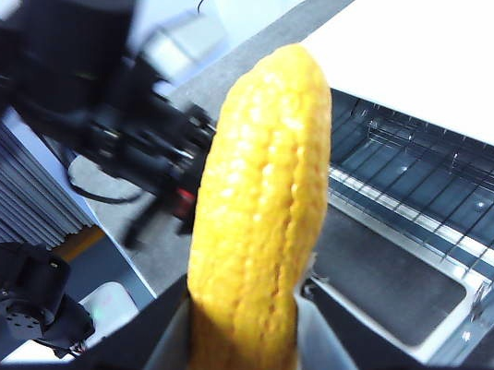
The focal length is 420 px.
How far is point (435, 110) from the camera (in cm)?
34.3
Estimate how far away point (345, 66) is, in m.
0.421
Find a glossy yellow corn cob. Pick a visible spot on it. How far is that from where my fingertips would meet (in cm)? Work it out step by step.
Where the fingertips would meet: at (245, 284), depth ≈ 13.4 cm
Glossy yellow corn cob: at (261, 203), depth ≈ 10.5 cm
Forward = object depth − fingertip depth = 10.5 − 13.4 = -2.9 cm
Right of the fingertips ≈ 0.4 cm
Down from the fingertips ≈ -2.6 cm
Total distance = √(forward² + right² + down²) = √((-2.9)² + 0.4² + (-2.6)²) = 3.9 cm
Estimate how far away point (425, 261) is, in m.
0.478
